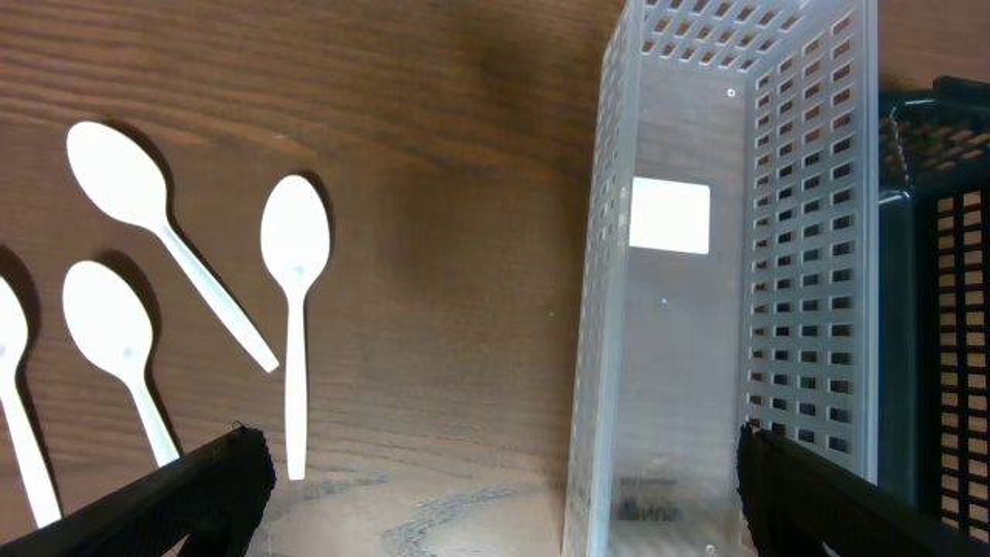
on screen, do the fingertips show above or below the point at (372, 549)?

above

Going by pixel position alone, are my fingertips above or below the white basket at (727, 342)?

below

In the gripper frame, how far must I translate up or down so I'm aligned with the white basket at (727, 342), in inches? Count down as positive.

4.1

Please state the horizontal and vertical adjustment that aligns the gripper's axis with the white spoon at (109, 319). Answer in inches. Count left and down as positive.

(8.3, 2.7)

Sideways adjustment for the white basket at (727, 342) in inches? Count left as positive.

-5.7

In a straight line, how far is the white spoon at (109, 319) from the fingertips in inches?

10.9

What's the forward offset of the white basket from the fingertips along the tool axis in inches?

7.7

